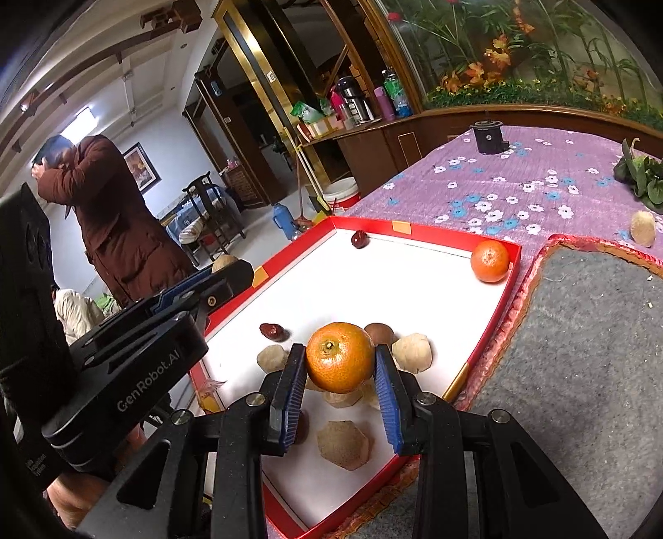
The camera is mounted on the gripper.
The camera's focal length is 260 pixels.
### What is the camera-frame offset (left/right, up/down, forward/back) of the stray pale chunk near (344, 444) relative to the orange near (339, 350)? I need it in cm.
Right: 0.3 cm, then down: 6.0 cm, then forward: 1.6 cm

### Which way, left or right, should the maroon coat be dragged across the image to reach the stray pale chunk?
Right

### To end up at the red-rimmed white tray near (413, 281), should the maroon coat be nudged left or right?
Right

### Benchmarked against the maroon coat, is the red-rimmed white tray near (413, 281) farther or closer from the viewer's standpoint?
Closer

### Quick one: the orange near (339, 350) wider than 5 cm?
No

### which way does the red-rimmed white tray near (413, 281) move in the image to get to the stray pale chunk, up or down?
Down

